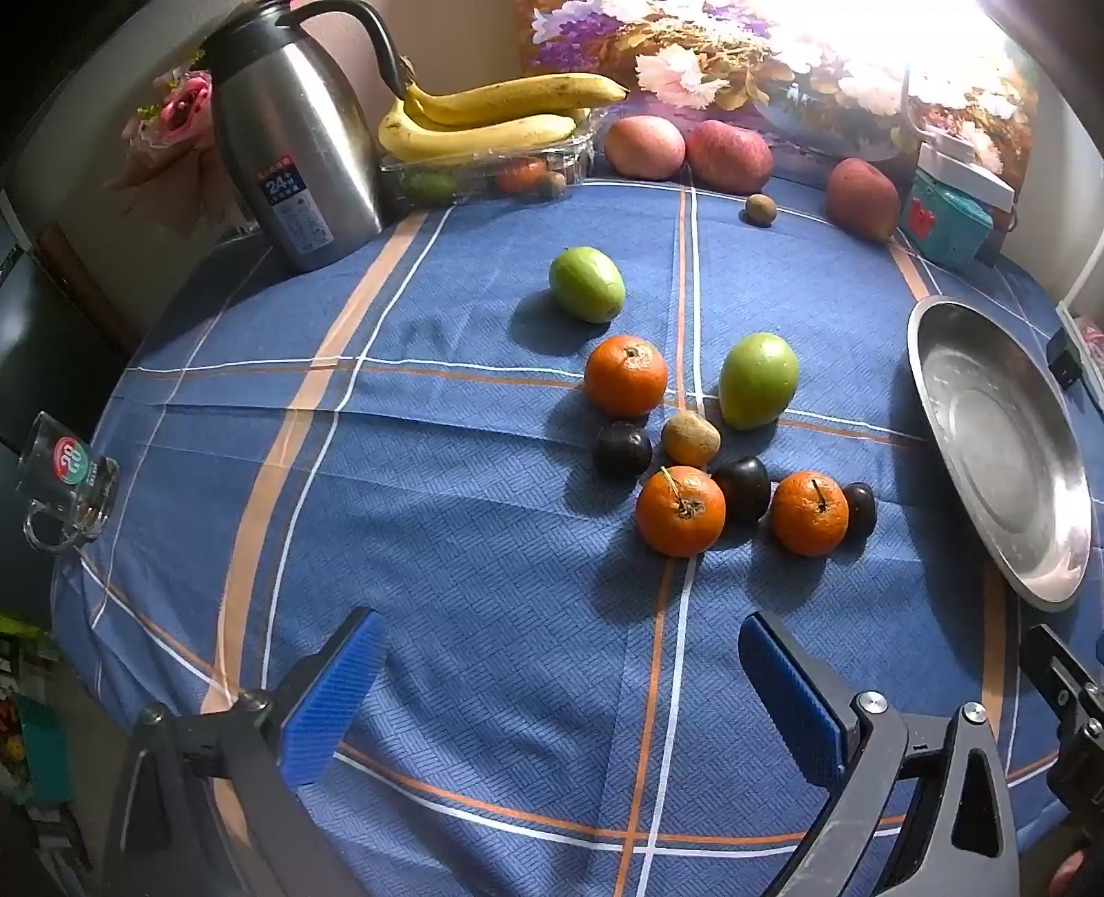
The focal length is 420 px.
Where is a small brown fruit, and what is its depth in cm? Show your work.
Position in the image: (691, 440)
Opposite edges: (665, 423), (714, 456)
Span in pixels = √((714 − 665)² + (456 − 423)²) = 59 px
True span ≈ 2.6 cm
Depth = focal length × true span ÷ span in pixels = 420 × 2.6 ÷ 59 = 18.5 cm
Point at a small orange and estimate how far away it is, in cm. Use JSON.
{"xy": [811, 506], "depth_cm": 15.0}
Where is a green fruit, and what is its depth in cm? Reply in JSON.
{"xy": [760, 368], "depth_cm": 17.2}
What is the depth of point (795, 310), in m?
0.22
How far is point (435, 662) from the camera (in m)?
0.16
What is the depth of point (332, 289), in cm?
27.3
